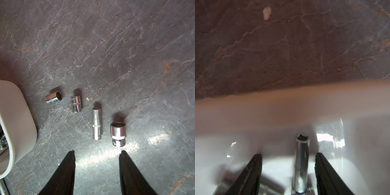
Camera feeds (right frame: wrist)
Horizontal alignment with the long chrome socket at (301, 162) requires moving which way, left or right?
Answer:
Right.
